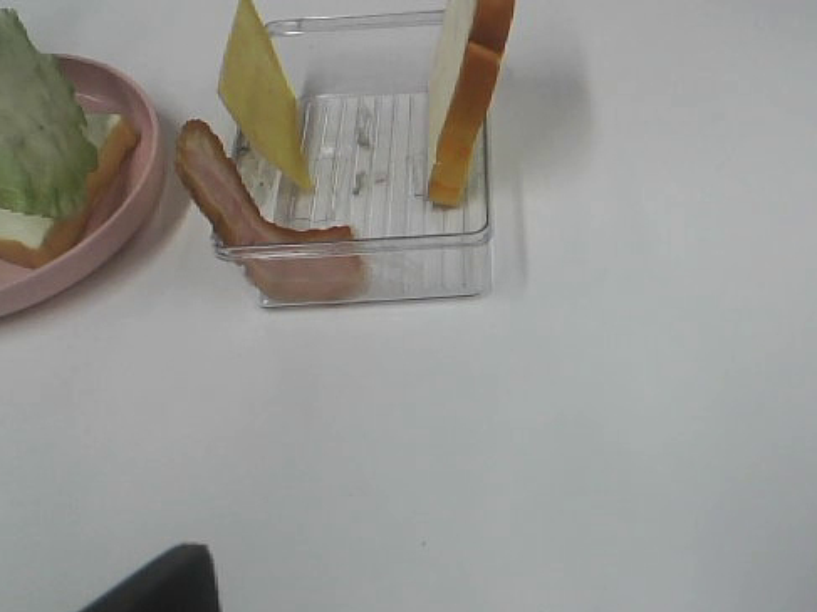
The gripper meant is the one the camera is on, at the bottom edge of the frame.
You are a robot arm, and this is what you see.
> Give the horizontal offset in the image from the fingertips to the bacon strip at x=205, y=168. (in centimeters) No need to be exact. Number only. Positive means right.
-13
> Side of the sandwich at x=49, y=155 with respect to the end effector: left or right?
left
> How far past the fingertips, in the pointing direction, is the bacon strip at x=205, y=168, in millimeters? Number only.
297
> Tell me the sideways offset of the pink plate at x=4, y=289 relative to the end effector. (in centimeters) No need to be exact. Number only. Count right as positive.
-24
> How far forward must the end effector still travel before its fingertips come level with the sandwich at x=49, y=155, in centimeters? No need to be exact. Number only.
37
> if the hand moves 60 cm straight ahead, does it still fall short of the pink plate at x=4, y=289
No.
